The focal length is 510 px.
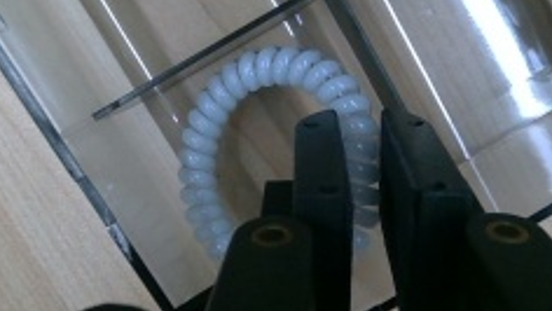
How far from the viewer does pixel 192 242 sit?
0.145 metres

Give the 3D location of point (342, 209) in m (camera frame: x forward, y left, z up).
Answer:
(0.075, -0.010, -0.008)

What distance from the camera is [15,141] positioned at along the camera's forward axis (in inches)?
5.47

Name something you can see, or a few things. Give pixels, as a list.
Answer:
- pale spiral hair tie (214,127)

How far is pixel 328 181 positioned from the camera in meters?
0.078

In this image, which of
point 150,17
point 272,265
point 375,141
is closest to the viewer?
point 272,265

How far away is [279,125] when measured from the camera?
0.139 m

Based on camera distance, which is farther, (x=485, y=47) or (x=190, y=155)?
(x=485, y=47)

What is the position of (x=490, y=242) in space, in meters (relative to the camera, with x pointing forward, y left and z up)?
(0.067, -0.029, -0.012)

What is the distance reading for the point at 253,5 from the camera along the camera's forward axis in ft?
0.432

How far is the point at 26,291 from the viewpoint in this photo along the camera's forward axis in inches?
5.79

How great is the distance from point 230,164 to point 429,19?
6.7cm

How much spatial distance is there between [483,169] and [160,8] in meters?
0.099

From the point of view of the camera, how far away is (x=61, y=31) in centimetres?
13.3

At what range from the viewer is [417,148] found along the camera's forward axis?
85 mm

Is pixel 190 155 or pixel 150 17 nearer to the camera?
pixel 190 155

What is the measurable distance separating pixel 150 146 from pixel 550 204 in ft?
0.322
